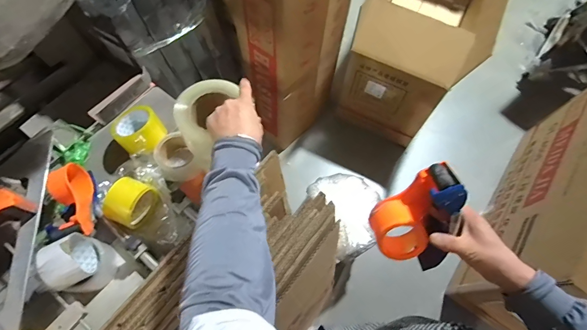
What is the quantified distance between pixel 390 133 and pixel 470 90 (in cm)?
59.6

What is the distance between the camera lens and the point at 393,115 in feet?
5.085

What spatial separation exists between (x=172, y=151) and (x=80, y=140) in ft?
0.671

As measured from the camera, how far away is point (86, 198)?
2.180 ft

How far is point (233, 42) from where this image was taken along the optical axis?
1171 mm

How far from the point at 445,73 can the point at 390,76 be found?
20.6 centimetres

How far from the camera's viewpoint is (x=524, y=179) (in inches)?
56.73

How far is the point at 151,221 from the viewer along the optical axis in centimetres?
68.2

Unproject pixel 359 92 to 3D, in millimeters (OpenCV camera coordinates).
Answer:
(306, -337, 1543)

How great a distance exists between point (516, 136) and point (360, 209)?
123.0 centimetres

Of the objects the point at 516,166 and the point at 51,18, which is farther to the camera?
the point at 516,166

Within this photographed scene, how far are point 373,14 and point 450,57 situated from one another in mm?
334

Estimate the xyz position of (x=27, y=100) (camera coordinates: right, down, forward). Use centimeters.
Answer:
(-82.3, -19.8, 102.7)

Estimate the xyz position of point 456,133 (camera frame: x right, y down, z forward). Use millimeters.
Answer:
(954, -188, 1953)

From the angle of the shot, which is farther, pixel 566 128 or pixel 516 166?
pixel 516 166

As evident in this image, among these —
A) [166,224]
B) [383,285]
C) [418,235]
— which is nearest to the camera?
[418,235]

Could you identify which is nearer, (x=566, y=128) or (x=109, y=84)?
(x=109, y=84)

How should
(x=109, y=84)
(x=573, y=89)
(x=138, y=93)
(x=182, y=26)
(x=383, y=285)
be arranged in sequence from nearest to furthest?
(x=138, y=93) → (x=182, y=26) → (x=109, y=84) → (x=383, y=285) → (x=573, y=89)

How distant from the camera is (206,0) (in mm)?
945

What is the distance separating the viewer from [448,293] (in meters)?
1.446

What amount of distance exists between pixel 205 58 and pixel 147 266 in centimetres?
70.3

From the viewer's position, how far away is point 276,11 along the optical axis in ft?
3.098

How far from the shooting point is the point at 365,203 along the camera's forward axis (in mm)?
1214
